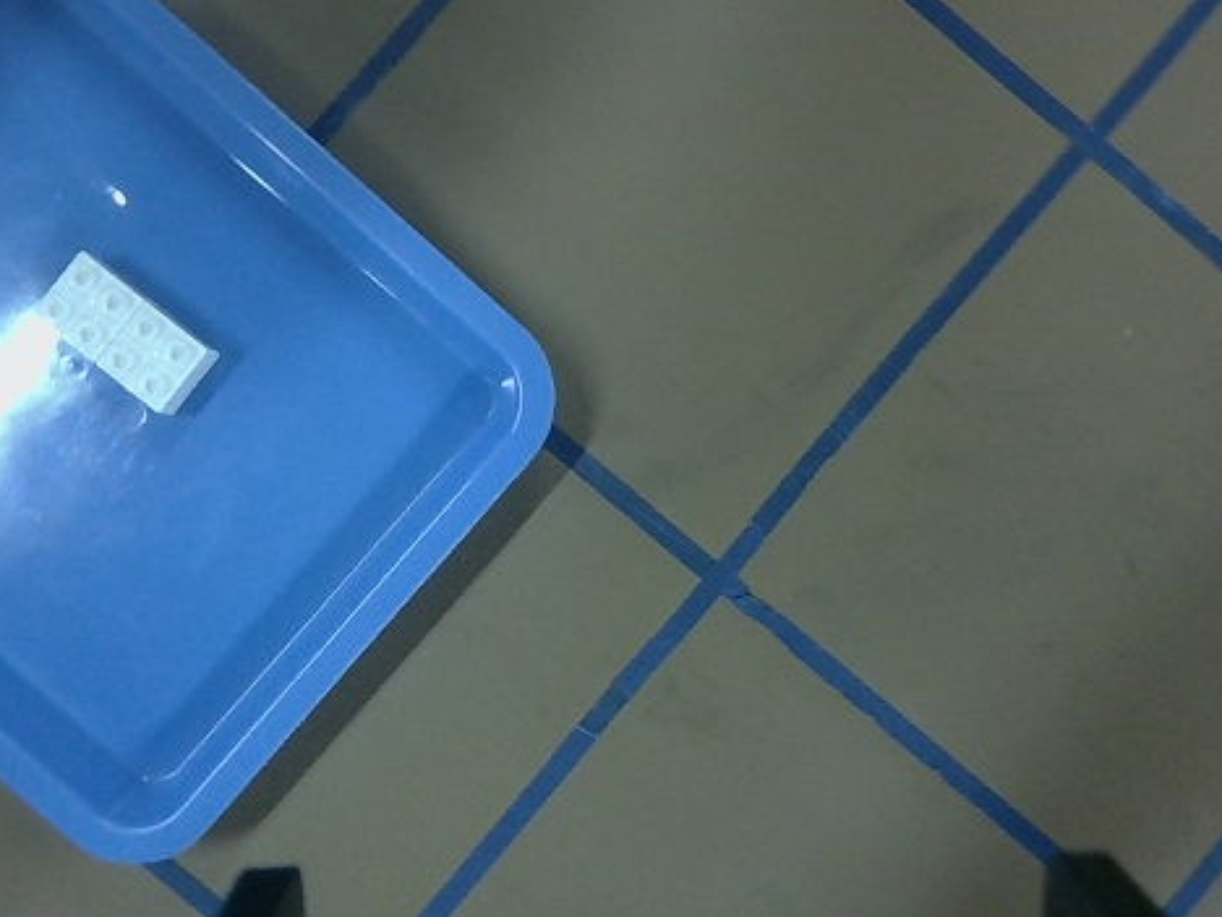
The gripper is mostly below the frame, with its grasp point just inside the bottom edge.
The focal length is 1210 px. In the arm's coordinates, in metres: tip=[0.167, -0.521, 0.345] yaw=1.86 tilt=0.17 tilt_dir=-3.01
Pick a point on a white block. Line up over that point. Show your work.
White block: at (139, 346)
Spot straight below the gripper: (589, 637)
Offset right in the picture ≈ -0.176 m
Offset up in the picture ≈ 0.121 m
Picture right, in the arm's axes = (cos(yaw), sin(yaw)) = (cos(1.86), sin(1.86)) = (-0.285, 0.958)
Picture up, in the arm's axes = (-sin(yaw), cos(yaw)) = (-0.958, -0.285)
Move = offset right × picture right + offset up × picture up = -0.176 × (-0.285, 0.958) + 0.121 × (-0.958, -0.285) = (-0.066, -0.203) m
New position = tip + move = (0.167, -0.521) + (-0.066, -0.203) = (0.101, -0.724) m
Distance to move = √((-0.066)² + (-0.203)²) = 0.213 m
Lined up before the move (within 0.02 m)? 0.213 ≥ 0.02, so no
